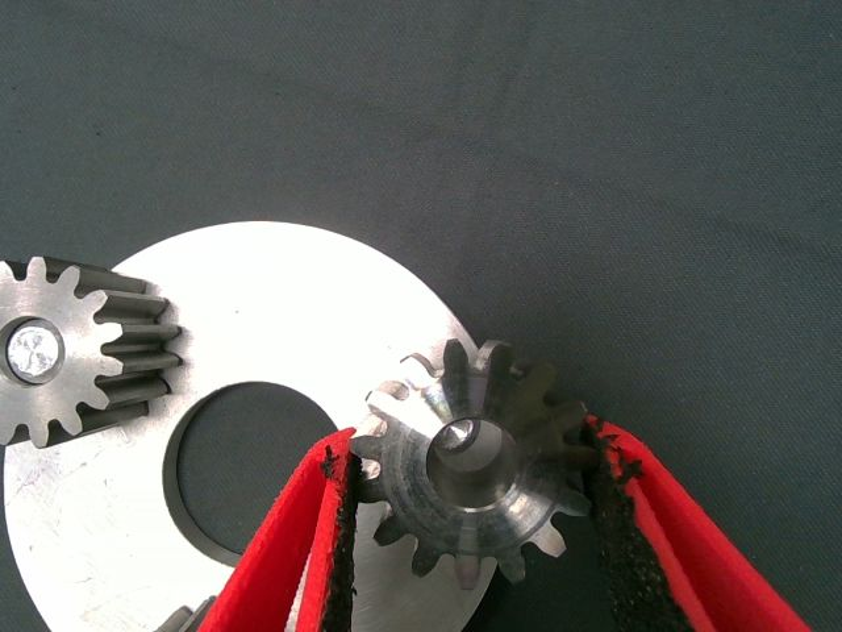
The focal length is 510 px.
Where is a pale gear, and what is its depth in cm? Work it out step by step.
Position in the image: (73, 353)
Endpoints: (91, 267), (91, 432)
Size in pixels = 432 - 267 = 165 px
Real size: about 3.8 cm
Distance = focal length * real size / size in pixels = 510 * 3.8 / 165 = 11.7 cm
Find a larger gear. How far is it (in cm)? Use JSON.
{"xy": [474, 477], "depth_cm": 8.9}
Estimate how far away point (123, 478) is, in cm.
13.8
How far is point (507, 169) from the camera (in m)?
0.151
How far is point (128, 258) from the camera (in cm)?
14.0
